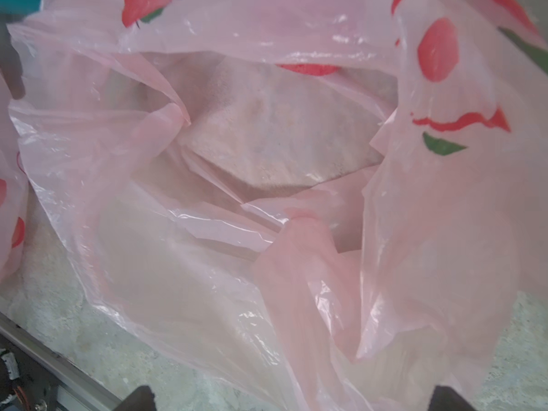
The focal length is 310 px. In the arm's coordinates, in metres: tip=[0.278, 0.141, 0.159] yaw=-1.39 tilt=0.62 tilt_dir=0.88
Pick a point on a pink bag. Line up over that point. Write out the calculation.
Pink bag: at (312, 176)
Spot straight below the gripper: (376, 295)
Error right in the picture ≈ -0.050 m
Error up in the picture ≈ 0.084 m
Picture right, in the arm's axes = (cos(yaw), sin(yaw)) = (cos(-1.39), sin(-1.39)) = (0.180, -0.984)
Picture up, in the arm's axes = (-sin(yaw), cos(yaw)) = (0.984, 0.180)
Move = error right × picture right + error up × picture up = -0.050 × (0.180, -0.984) + 0.084 × (0.984, 0.180) = (0.074, 0.064) m
Target = tip + move = (0.278, 0.141) + (0.074, 0.064) = (0.352, 0.205) m
Length of the move = √(0.074² + 0.064²) = 0.098 m
Lined up before moving (within 0.02 m)? 0.098 ≥ 0.02, so no
